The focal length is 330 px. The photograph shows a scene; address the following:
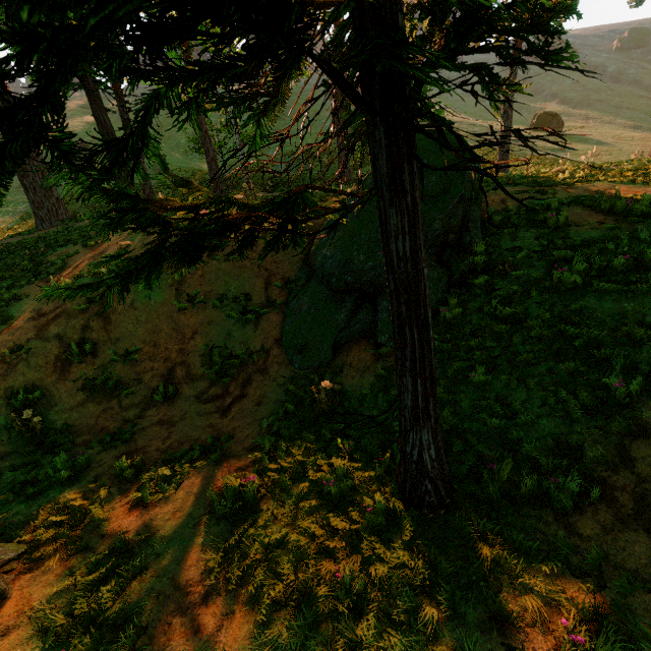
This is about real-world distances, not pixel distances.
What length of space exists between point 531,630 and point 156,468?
5442 millimetres

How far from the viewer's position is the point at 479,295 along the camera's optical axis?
6.88 meters

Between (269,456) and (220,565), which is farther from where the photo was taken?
(269,456)

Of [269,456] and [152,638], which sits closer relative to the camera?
[152,638]

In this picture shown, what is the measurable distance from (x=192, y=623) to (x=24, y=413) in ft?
20.1

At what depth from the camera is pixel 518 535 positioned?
3658mm

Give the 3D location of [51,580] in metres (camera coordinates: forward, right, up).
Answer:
(3.99, -3.36, -3.12)

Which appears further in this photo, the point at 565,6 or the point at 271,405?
the point at 271,405

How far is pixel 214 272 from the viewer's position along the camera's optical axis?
361 inches

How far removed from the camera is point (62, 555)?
429 cm

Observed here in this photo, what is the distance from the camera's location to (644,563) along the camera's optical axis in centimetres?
314

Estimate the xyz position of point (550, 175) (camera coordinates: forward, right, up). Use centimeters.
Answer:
(1190, 824, 548)

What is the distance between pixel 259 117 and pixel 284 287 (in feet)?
21.6

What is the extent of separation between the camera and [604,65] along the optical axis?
6856 cm

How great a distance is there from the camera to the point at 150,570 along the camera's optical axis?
396 centimetres

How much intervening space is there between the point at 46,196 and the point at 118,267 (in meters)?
20.9

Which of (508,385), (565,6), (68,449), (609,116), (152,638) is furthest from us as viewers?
(609,116)

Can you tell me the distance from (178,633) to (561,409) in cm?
544

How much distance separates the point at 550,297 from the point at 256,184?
22999 millimetres

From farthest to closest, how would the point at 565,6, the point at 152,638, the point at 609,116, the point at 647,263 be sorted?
the point at 609,116
the point at 647,263
the point at 565,6
the point at 152,638

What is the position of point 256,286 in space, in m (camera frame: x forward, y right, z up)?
(9.07, -1.91, 1.09)

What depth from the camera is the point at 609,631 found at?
2.73 meters

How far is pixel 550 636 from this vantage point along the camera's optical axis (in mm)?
2844
